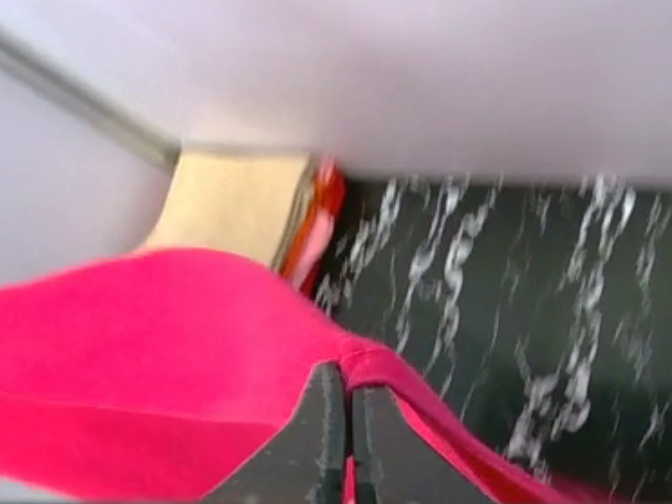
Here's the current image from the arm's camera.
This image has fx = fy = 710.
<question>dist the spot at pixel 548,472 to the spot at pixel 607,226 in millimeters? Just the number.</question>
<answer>213</answer>
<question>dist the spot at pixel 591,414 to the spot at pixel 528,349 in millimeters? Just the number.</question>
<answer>79</answer>
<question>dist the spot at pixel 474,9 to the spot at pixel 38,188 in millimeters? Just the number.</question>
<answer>561</answer>
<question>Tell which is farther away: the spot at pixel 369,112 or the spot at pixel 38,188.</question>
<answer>spot at pixel 38,188</answer>
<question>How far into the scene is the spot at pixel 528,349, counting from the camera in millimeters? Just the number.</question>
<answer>599</answer>
